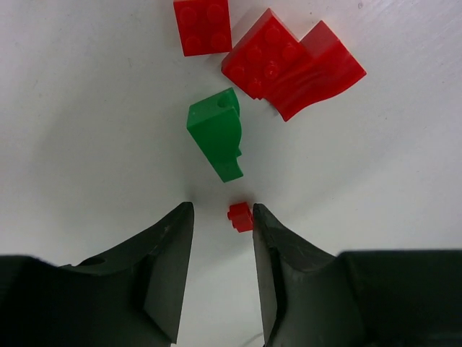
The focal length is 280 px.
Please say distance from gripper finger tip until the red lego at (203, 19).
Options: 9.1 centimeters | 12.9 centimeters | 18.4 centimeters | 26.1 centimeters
9.1 centimeters
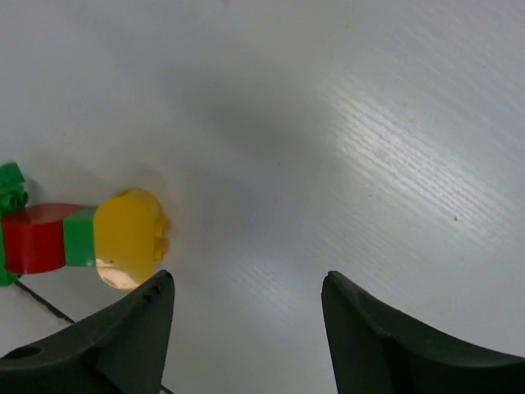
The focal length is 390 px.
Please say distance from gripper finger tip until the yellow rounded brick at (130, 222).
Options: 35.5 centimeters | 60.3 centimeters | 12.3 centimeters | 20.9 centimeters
12.3 centimeters
